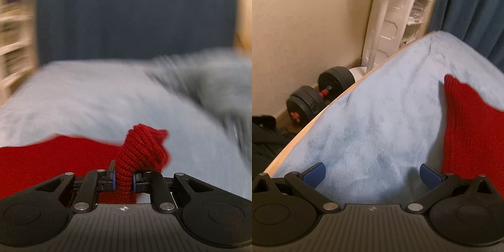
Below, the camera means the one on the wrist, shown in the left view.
### Find the real distance, not the image one, between the grey garment at (222, 85) and the surface at (207, 210). Round it. Say it as you would aloud.
sixty-three centimetres

### How far off is the surface at (21, 38) from whoever took this picture? Round it. Say it as you would aloud.
eighty-four centimetres

### Estimate the distance between the camera and the red knitted garment at (34, 165). Round it. Say it as you would aloud.
twenty-seven centimetres

### Which is the more faraway one, the grey garment at (222, 85) or the surface at (75, 45)?
the surface at (75, 45)

### Quick sanity check: the surface at (49, 37) more than 220 centimetres out from the camera? Return a boolean.
false

